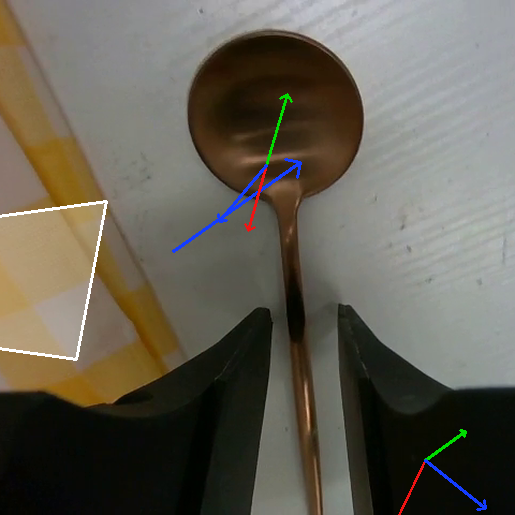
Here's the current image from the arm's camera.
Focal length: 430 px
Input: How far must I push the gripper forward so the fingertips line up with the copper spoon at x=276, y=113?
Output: About 3.3 cm
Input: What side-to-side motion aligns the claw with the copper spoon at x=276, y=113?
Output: Left 0.7 cm
